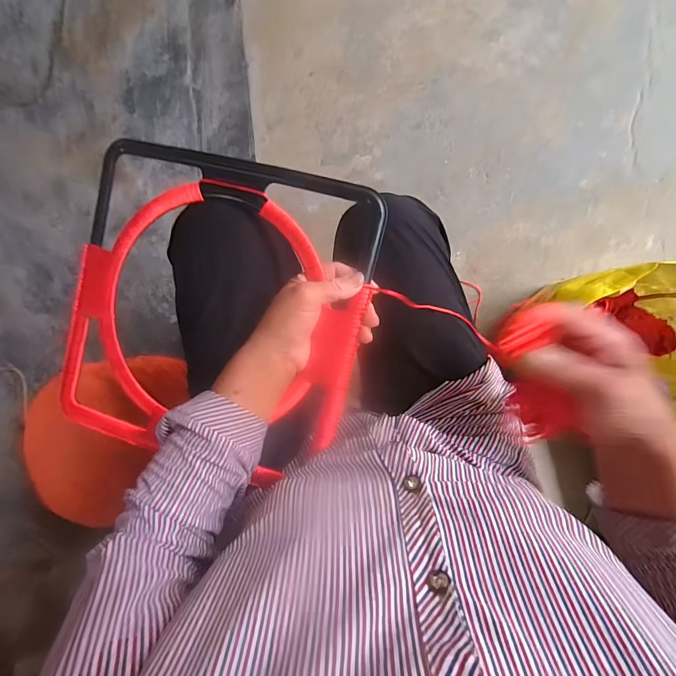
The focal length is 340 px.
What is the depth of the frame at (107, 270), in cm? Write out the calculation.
Opposite edges: (217, 154), (152, 449)
Physical size ≈ 32.7 cm
Size in the image = sqrt((217 - 152)^2 + (449 - 154)^2) = 302 px
Distance from the camera = focal length * physical size / size in the image = 340 * 32.7 / 302 = 36.8 cm
